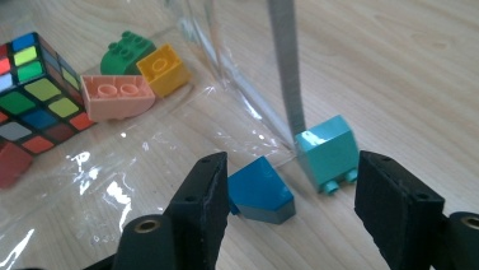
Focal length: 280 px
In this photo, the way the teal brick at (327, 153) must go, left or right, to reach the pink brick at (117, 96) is left.
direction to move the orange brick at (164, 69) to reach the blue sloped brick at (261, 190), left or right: right
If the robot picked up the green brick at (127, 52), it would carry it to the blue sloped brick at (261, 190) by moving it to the right in the frame.
